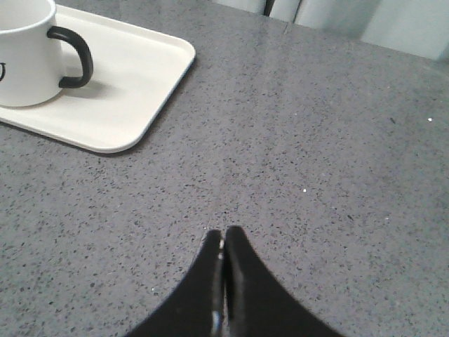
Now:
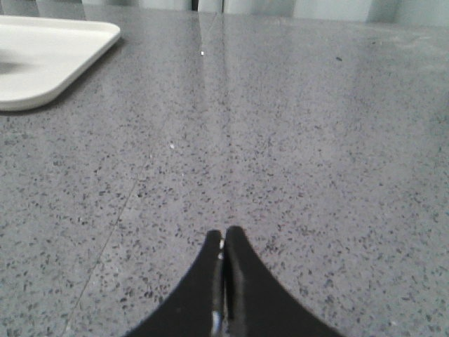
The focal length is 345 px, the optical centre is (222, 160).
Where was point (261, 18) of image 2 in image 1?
[330, 39]
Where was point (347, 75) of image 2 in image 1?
[394, 147]
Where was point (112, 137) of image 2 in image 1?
[180, 198]
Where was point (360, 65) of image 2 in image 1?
[411, 133]
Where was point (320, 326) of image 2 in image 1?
on the gripper
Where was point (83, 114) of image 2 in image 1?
[159, 163]
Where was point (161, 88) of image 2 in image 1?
[224, 138]
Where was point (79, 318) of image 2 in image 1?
out of view
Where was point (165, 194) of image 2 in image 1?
hidden
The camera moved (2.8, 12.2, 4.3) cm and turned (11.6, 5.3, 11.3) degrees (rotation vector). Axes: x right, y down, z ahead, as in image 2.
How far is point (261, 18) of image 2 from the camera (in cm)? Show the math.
Match in image 1: (330, 39)
Lens distortion: small
Corrected for the turn = (330, 39) rotated by (-11.6, -5.3, -11.3) degrees = (274, 100)
Disparity in y = 100 − 18 = 82 px
Pixels from centre = 100 − 160 = -60 px
Depth = (focal length × move down − pixels from centre × move ahead) / disparity = (345 × 12.2 − (-60) × 4.3) / 82 = (4209 − (-258)) / 82 = 4467 / 82 = 54.5 cm
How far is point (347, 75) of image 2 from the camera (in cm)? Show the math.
Match in image 1: (394, 147)
Lens distortion: small
Corrected for the turn = (394, 147) rotated by (-11.6, -5.3, -11.3) degrees = (358, 187)
Disparity in y = 187 − 75 = 112 px
Pixels from centre = 187 − 160 = 27 px
Depth = (focal length × move down − pixels from centre × move ahead) / disparity = (345 × 12.2 − 27 × 4.3) / 112 = (4209 − 116.1) / 112 = 4092.9 / 112 = 36.5 cm
